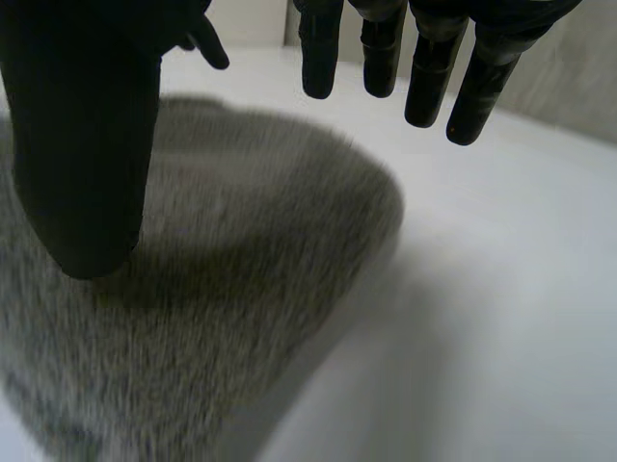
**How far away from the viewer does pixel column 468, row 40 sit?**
About 63 centimeters

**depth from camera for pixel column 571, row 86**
About 55 centimeters

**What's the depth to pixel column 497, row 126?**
About 58 centimeters

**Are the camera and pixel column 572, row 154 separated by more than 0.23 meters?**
Yes

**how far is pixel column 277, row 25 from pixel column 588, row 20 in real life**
About 65 centimeters

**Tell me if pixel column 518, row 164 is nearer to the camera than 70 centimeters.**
Yes

